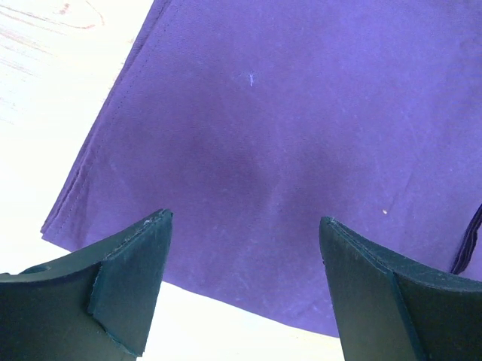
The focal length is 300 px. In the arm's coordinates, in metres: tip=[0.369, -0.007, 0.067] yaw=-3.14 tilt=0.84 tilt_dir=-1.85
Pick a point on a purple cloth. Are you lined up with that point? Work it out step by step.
Purple cloth: at (254, 118)
Going straight down, the gripper lands at: (221, 204)
Error right in the picture ≈ 0.021 m
Error up in the picture ≈ 0.058 m
Picture right, in the arm's axes = (cos(yaw), sin(yaw)) = (cos(-3.14), sin(-3.14)) = (-1.000, -0.002)
Picture up, in the arm's axes = (-sin(yaw), cos(yaw)) = (0.002, -1.000)
Move = error right * picture right + error up * picture up = 0.021 * (-1.000, -0.002) + 0.058 * (0.002, -1.000) = (-0.021, -0.058) m
Goal = tip + move = (0.369, -0.007) + (-0.021, -0.058) = (0.348, -0.065) m
Distance to move = sqrt((-0.021)^2 + (-0.058)^2) = 0.062 m
Lined up (within 0.02 m)? 0.062 >= 0.02, so no
